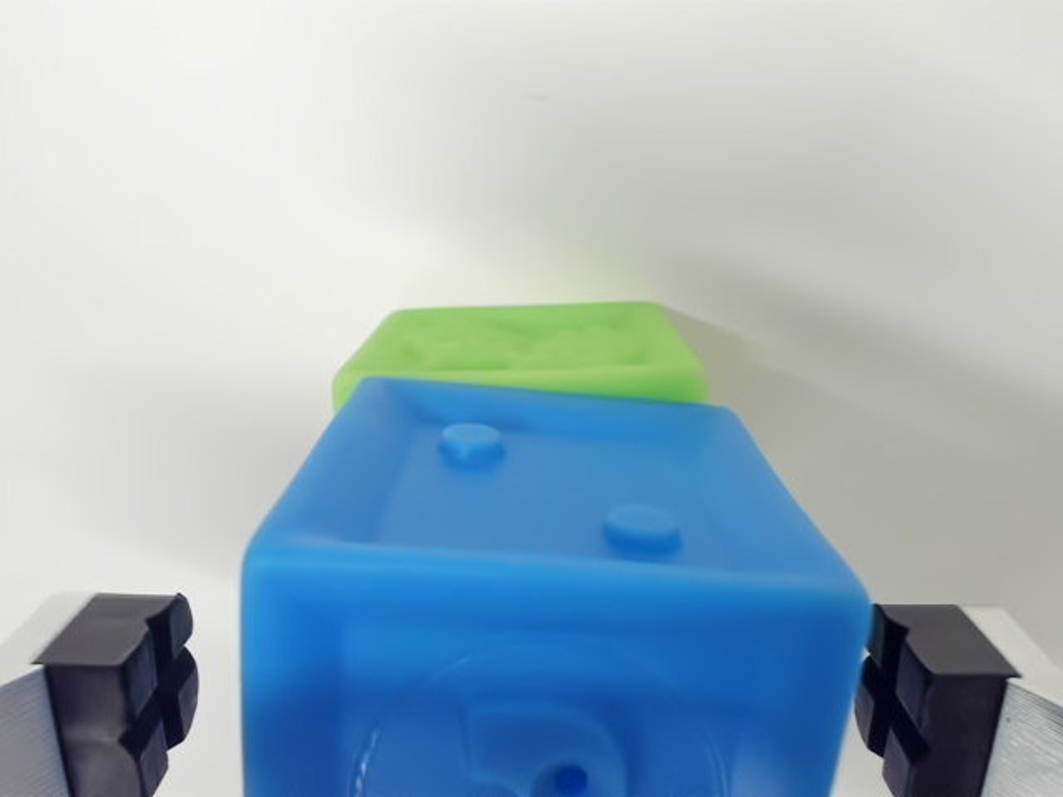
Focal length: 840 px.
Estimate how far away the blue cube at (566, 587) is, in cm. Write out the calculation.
Real size ≈ 5.2 cm
Endpoints: (243, 587), (861, 587)
Size in the image = 861 - 243 = 618 px
Depth = focal length · real size / size in the image = 840 · 5.2 / 618 = 7.1 cm
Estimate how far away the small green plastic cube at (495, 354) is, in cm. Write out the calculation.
Real size ≈ 5.4 cm
Endpoints: (350, 358), (690, 351)
Size in the image = √((690 - 350)² + (358 - 351)²) = 340 px
Depth = focal length · real size / size in the image = 840 · 5.4 / 340 = 13.3 cm
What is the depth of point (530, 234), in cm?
16.3
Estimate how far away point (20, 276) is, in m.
0.165
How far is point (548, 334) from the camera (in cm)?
14.5
